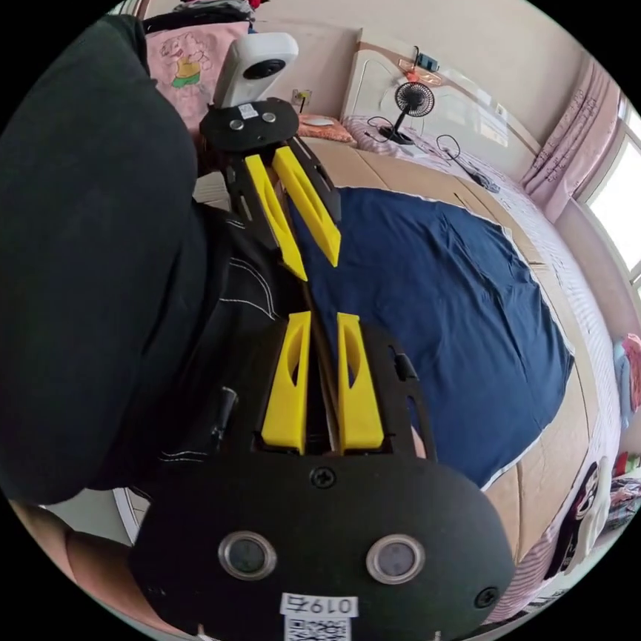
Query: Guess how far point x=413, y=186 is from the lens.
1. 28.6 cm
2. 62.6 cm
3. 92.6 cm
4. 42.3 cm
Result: 2
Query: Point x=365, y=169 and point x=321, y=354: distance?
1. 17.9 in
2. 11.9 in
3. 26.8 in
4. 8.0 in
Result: 3
